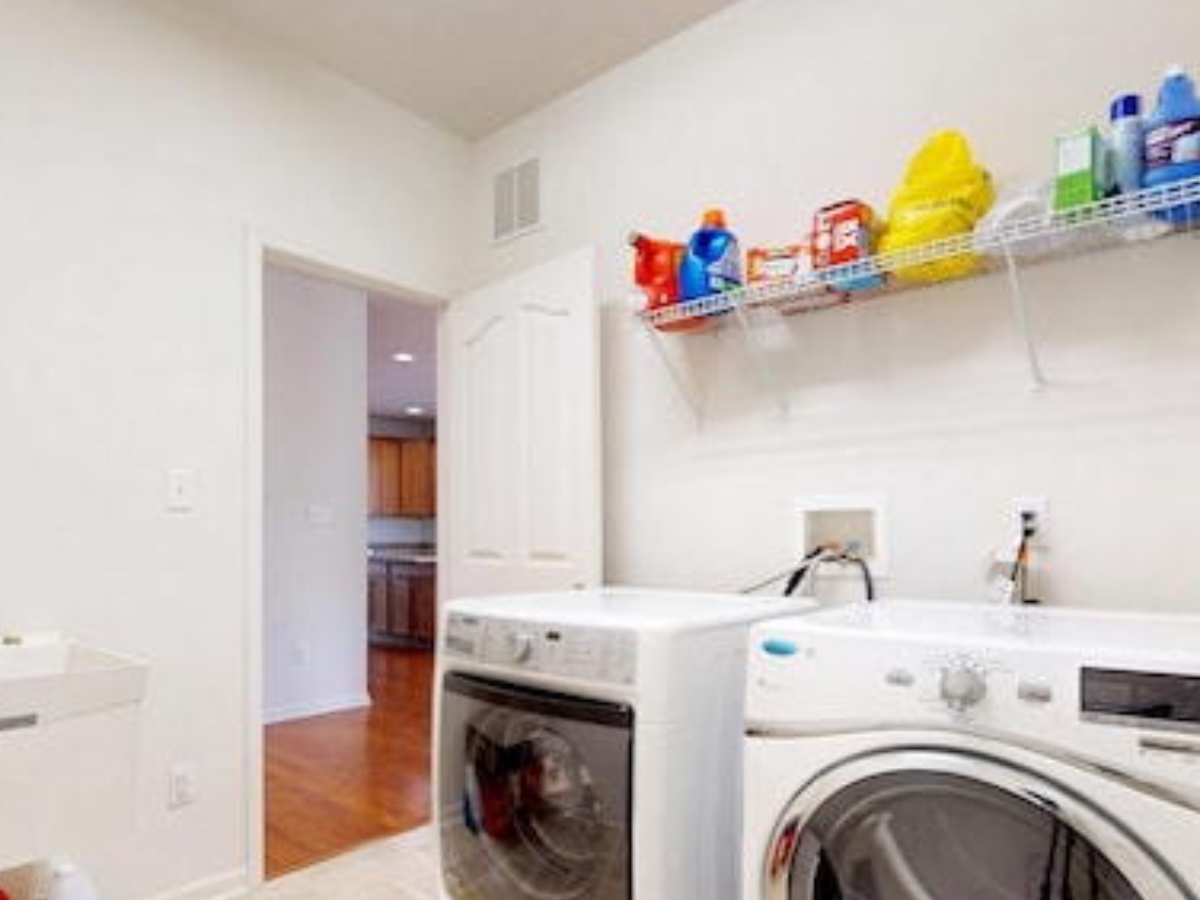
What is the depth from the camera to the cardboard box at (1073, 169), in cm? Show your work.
Edges: (1075, 131), (1075, 210)
True size across the line of sight ~ 14.7 cm
Size in pixels = 210 - 131 = 79 px
Focal length ~ 760 px
Distance = focal length * true size / size in pixels = 760 * 14.7 / 79 = 141.4 cm
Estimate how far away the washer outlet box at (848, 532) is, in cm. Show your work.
Edges: (796, 530), (888, 530)
True size across the line of sight ~ 23.3 cm
Size in pixels = 888 - 796 = 92 px
Distance = focal length * true size / size in pixels = 760 * 23.3 / 92 = 192.5 cm
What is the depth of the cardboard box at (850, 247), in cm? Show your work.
Edges: (845, 199), (845, 296)
True size across the line of sight ~ 22.2 cm
Size in pixels = 296 - 199 = 97 px
Distance = focal length * true size / size in pixels = 760 * 22.2 / 97 = 173.9 cm
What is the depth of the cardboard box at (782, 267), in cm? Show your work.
Edges: (742, 265), (813, 262)
True size across the line of sight ~ 17.2 cm
Size in pixels = sqrt((813 - 742)**2 + (265 - 262)**2) = 71 px
Distance = focal length * true size / size in pixels = 760 * 17.2 / 71 = 184.1 cm
